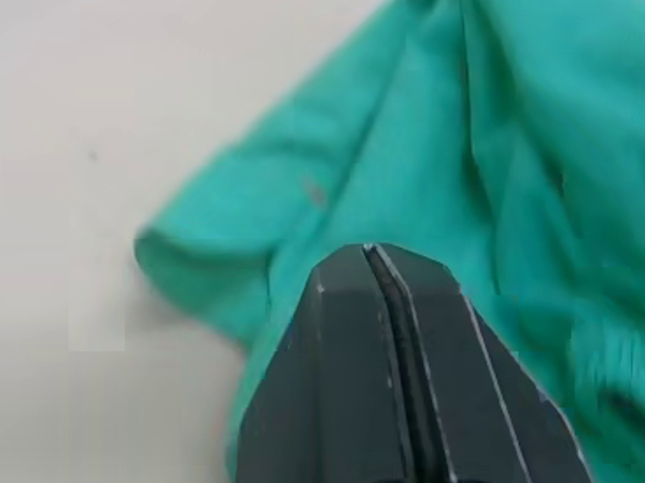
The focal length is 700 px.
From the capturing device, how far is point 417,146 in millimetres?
190

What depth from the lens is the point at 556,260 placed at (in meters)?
0.164

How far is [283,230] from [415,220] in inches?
1.30

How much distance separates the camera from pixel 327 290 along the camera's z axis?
7.5 cm

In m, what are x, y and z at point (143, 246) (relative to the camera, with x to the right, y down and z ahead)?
(-0.047, 0.001, 0.178)

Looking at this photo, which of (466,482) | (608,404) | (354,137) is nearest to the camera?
(466,482)

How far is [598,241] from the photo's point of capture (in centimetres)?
16.2

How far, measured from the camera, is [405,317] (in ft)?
0.240

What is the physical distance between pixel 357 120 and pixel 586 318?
8.8 cm

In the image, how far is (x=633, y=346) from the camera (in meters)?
0.143

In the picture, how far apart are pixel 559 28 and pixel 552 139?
0.144 ft

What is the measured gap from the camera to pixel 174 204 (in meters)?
0.174

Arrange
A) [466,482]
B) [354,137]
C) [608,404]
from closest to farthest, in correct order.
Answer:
[466,482] < [608,404] < [354,137]

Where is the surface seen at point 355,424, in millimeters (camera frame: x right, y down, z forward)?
(3, 16, 62)

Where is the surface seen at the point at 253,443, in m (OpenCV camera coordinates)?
(-0.007, 0.019, 0.066)

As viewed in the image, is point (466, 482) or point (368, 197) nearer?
point (466, 482)

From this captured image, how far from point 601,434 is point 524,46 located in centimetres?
10.7

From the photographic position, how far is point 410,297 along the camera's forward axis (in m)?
0.076

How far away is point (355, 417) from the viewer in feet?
0.204

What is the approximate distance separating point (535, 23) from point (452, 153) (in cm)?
4.7

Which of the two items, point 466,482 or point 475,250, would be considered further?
point 475,250

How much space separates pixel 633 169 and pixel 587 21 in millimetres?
58
